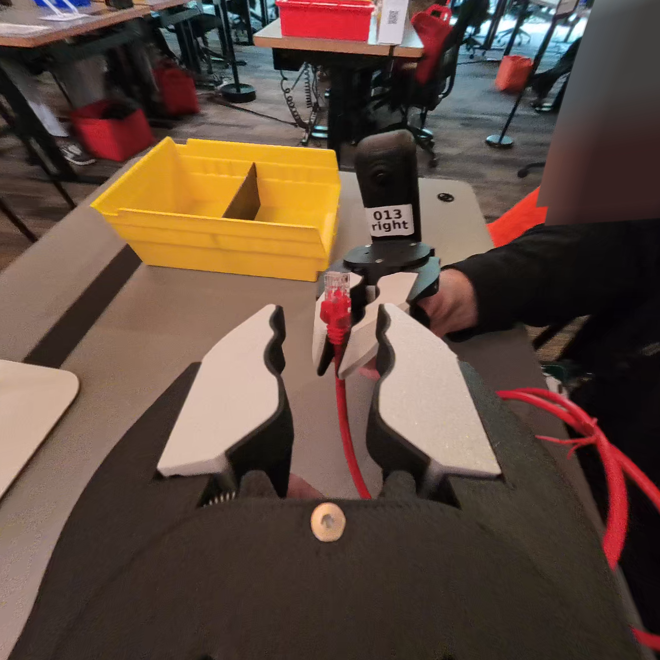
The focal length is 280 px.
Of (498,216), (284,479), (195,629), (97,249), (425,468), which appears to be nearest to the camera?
(195,629)

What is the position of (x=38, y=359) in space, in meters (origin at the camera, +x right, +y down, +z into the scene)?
(-0.343, 0.035, 0.326)

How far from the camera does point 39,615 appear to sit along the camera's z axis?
42 mm

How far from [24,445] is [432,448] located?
388mm

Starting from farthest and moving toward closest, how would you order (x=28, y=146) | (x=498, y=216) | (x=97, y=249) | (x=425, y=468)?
(x=498, y=216)
(x=28, y=146)
(x=97, y=249)
(x=425, y=468)

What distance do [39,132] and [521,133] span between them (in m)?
3.927

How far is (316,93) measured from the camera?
2.764 m

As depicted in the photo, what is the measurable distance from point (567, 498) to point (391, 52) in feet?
5.669

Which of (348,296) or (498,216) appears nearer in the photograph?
(348,296)

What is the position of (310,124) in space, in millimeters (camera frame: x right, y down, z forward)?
(-172, -1858, 2501)

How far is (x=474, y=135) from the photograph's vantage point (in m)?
2.701

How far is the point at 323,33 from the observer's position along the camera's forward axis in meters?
1.240

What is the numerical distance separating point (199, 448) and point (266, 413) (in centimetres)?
1.7

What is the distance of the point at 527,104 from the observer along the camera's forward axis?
332.0 cm

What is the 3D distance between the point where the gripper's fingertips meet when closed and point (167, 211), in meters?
0.460

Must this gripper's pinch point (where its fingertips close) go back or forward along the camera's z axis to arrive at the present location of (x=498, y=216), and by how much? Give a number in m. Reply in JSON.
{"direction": "forward", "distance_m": 1.734}

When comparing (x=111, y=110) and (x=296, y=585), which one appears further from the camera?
(x=111, y=110)

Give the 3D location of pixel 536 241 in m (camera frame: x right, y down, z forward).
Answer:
(0.228, -0.098, 0.306)

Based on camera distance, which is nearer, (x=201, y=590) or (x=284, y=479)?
(x=201, y=590)

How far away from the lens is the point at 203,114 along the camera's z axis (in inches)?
109.44

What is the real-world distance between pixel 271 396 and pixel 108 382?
333 mm

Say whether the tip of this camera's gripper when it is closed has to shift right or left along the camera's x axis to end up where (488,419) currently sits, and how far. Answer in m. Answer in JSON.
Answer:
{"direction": "right", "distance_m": 0.041}

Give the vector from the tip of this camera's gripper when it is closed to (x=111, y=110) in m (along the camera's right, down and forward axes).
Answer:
(-1.575, -1.568, 1.850)

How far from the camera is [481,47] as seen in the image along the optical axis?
438.8 centimetres

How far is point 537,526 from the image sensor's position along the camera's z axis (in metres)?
0.052

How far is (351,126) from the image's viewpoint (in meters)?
2.335

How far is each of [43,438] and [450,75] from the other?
2.848 m
